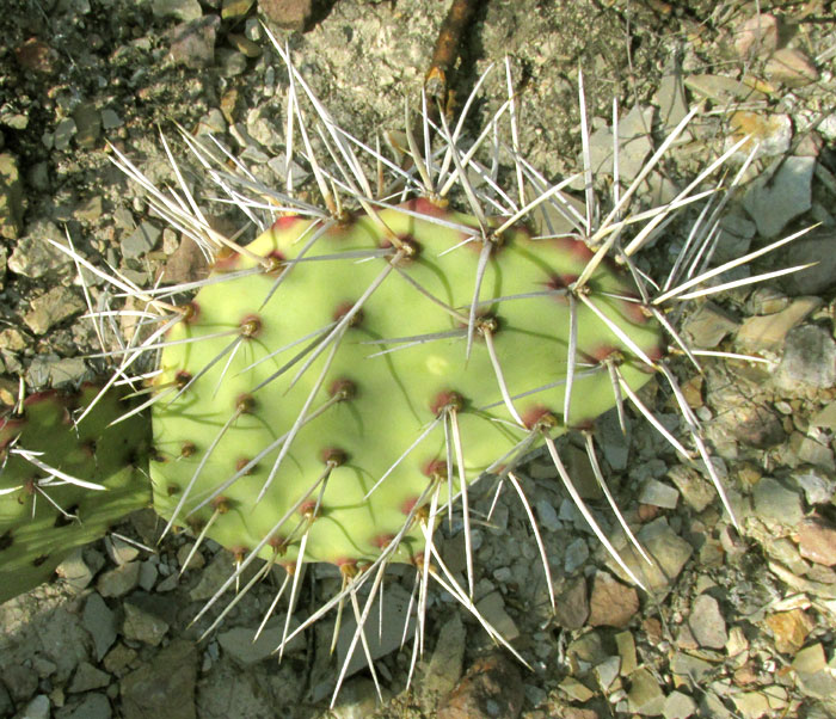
range to the small stone located at x=444, y=662: 0.343 m
the point at x=264, y=99 depth value: 0.371 m
the point at x=102, y=421 range from camera: 0.272 m
